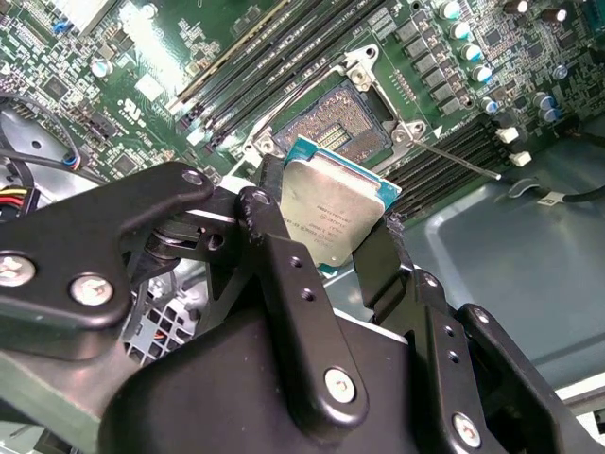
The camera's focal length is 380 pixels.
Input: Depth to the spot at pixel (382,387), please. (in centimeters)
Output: It's about 7.5 centimeters away.
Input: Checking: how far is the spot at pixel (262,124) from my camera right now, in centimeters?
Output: 23.5 centimeters, roughly.
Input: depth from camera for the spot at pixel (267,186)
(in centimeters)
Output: 12.4 centimeters from the camera.
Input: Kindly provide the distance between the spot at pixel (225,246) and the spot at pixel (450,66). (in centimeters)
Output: Roughly 18.1 centimeters in a straight line.
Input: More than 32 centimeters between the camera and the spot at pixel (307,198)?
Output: No
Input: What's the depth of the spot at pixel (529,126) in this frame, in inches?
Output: Roughly 9.3 inches.
